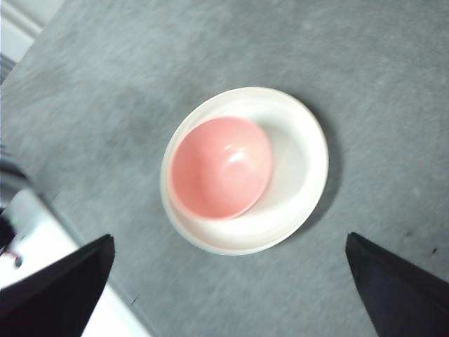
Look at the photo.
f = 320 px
Measured along the approach axis, the fingertips are short of the bowl at column 221, row 167 by 0.256 m.
Looking down the gripper's axis, the fingertips are behind the plate at column 302, row 161 by 0.226 m.
Compared with the fingertips, the plate at column 302, row 161 sits off to the side by 0.080 m to the right.
The arm's lateral step to align the jaws with the bowl at column 221, row 167 is 0.011 m to the left.
